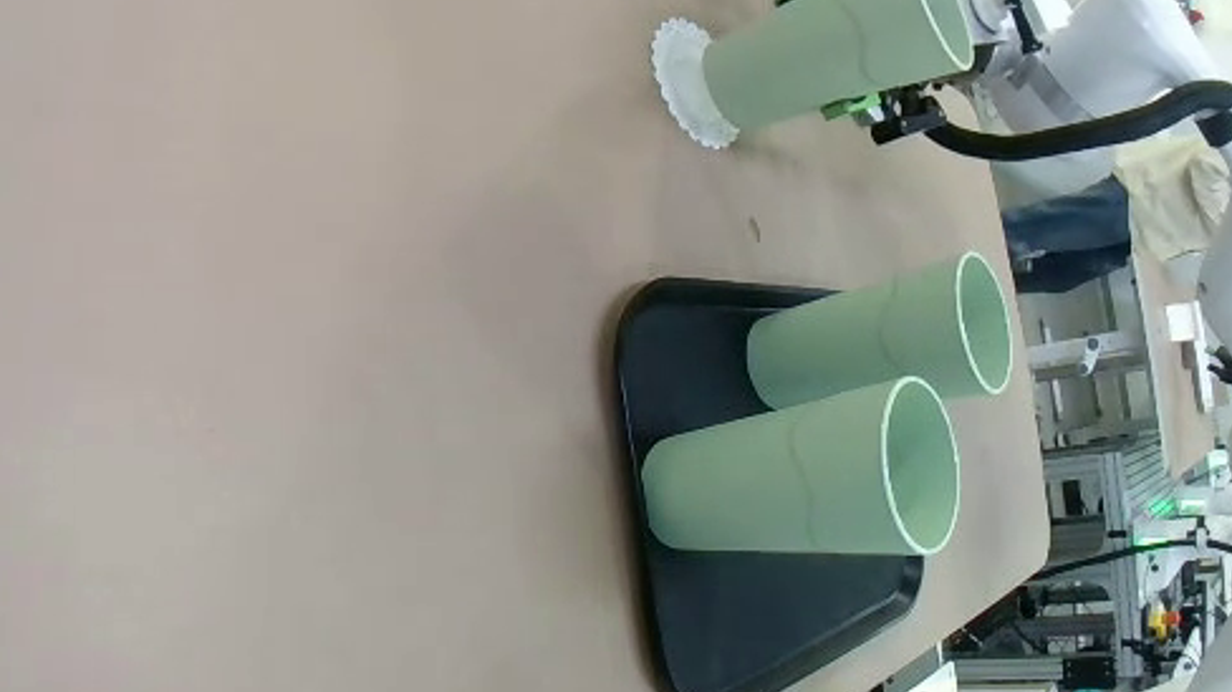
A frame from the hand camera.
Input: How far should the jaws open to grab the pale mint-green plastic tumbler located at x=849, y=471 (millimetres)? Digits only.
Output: 72
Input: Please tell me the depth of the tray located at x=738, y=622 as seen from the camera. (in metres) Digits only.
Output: 0.565
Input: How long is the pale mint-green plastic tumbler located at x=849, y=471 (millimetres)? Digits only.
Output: 169
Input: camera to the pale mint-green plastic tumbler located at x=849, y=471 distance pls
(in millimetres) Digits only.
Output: 409
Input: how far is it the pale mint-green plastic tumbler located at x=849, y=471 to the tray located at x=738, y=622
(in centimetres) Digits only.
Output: 18.9
